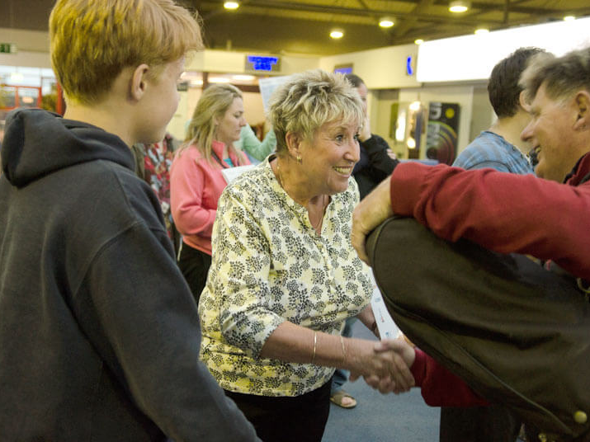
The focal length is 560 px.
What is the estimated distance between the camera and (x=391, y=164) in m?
3.84

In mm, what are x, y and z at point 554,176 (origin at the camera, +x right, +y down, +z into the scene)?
(564, -98, 1198)

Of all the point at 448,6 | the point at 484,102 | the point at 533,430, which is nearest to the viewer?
the point at 533,430

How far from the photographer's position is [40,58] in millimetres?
11775

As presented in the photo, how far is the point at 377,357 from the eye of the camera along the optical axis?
5.20ft

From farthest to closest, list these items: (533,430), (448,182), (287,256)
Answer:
(287,256) → (533,430) → (448,182)

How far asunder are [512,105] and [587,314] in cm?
162

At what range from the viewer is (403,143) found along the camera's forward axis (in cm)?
980

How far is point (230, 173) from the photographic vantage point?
10.2 feet

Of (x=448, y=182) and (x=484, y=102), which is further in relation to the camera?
(x=484, y=102)

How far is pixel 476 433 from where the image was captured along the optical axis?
6.90 ft

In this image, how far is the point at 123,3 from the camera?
1.04 meters

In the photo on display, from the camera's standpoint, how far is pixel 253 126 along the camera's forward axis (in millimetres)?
12182

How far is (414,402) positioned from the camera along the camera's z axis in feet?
13.1

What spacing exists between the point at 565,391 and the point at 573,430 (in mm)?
77

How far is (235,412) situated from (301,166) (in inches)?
40.3

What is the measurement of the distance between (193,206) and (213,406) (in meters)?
2.58

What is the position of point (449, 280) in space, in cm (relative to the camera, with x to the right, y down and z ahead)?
(27, 11, 97)

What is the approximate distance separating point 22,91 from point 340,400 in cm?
1051

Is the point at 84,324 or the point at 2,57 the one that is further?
the point at 2,57

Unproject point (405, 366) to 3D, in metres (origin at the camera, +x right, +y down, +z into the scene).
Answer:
(0.30, 0.40, 1.52)

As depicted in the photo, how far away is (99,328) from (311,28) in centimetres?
1348

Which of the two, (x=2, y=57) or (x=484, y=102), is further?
(x=2, y=57)
